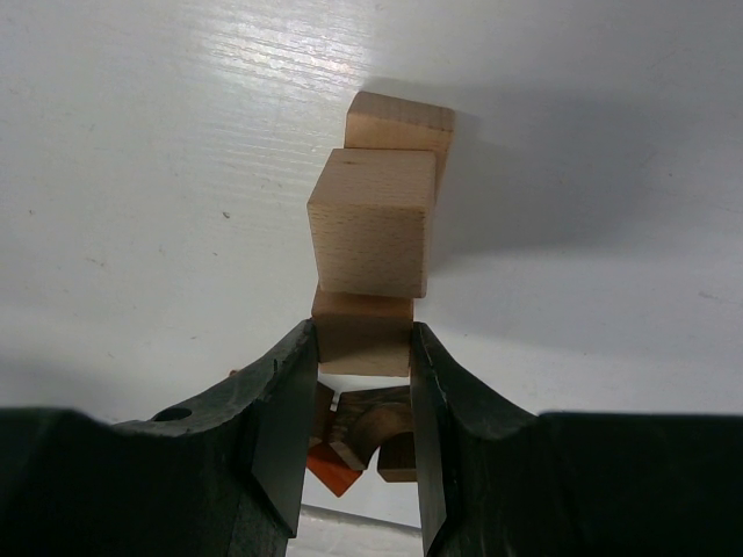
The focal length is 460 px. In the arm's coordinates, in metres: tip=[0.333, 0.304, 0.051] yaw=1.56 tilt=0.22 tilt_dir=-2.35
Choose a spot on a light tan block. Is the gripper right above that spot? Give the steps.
Light tan block: pixel (369, 205)
Where the gripper would land: (364, 332)
Error right in the picture ≈ 0.003 m
Error up in the picture ≈ 0.053 m
Picture right, in the arm's axes = (cos(yaw), sin(yaw)) = (cos(1.56), sin(1.56)) = (0.011, 1.000)
Picture up, in the arm's axes = (-sin(yaw), cos(yaw)) = (-1.000, 0.011)
Move = error right · picture right + error up · picture up = 0.003 · (0.011, 1.000) + 0.053 · (-1.000, 0.011) = (-0.053, 0.004) m
Target = tip + move = (0.333, 0.304) + (-0.053, 0.004) = (0.280, 0.308) m
Length of the move = √((-0.053)² + 0.004²) = 0.053 m
Lined up (within 0.02 m)? 0.053 ≥ 0.02, so no
